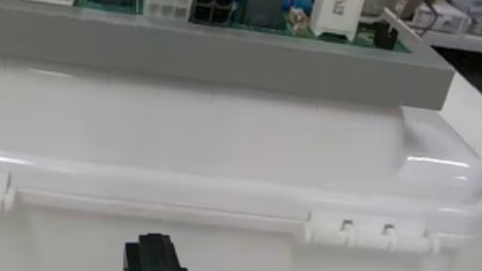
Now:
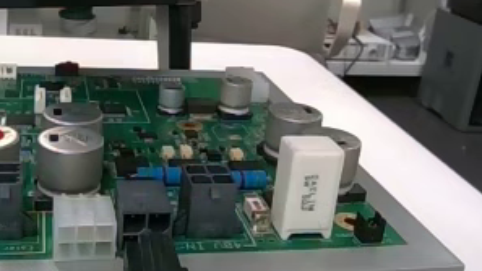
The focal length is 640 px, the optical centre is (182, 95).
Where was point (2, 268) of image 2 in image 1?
[108, 15]
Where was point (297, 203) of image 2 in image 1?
[330, 7]
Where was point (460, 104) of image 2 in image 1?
out of view
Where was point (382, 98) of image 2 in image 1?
hidden
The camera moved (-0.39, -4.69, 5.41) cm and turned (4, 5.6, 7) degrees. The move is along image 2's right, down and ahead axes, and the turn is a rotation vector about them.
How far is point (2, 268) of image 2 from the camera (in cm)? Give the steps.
Same point in image 1: (108, 15)
Lens distortion: small
Corrected for the turn = (108, 15) rotated by (-4, -5.6, -7) degrees = (38, 73)
Shift in y = 73 − 268 = -195 px
Pixels from centre = 73 − 95 = -22 px
Depth = (focal length × move down − pixels from centre × move ahead) ÷ shift = (640 × (-4.69) − (-22) × 5.41) ÷ (-195) = (-3001.6 − (-119.02)) ÷ (-195) = -2882.58 ÷ (-195) = 14.8 cm
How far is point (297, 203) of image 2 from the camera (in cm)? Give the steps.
Same point in image 1: (330, 7)
Lens distortion: small
Corrected for the turn = (330, 7) rotated by (-4, -5.6, -7) degrees = (256, 40)
Shift in y = 40 − 203 = -163 px
Pixels from centre = 40 − 95 = -55 px
Depth = (focal length × move down − pixels from centre × move ahead) ÷ shift = (640 × (-4.69) − (-55) × 5.41) ÷ (-163) = (-3001.6 − (-297.55)) ÷ (-163) = -2704.05 ÷ (-163) = 16.6 cm
